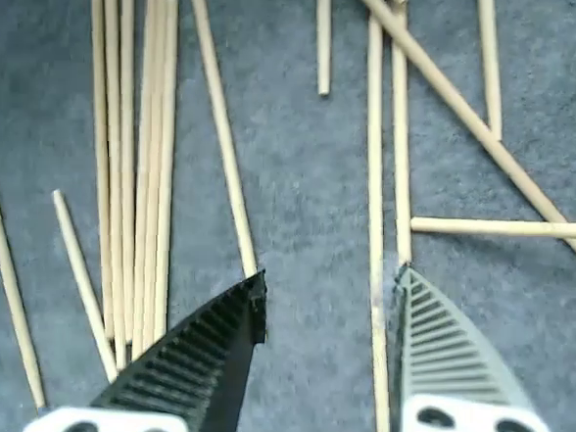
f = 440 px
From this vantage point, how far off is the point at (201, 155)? Roughly 208mm.
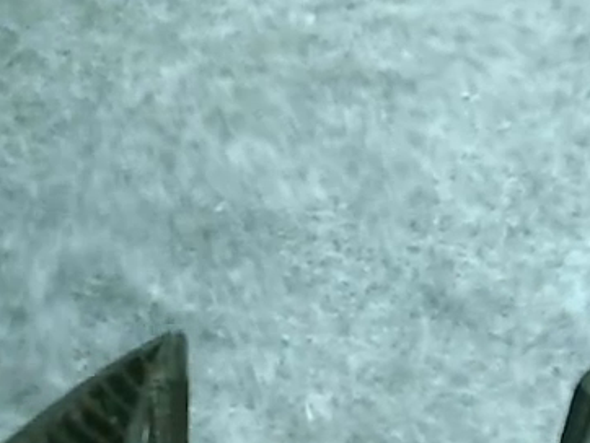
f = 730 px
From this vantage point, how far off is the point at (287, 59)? Roughly 133mm.
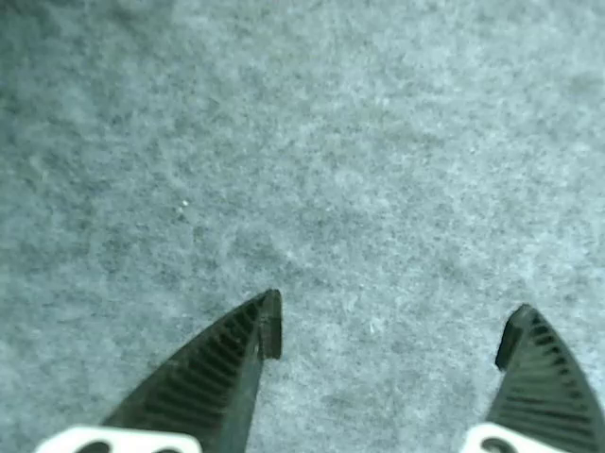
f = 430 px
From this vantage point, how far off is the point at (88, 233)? Roughly 126mm.
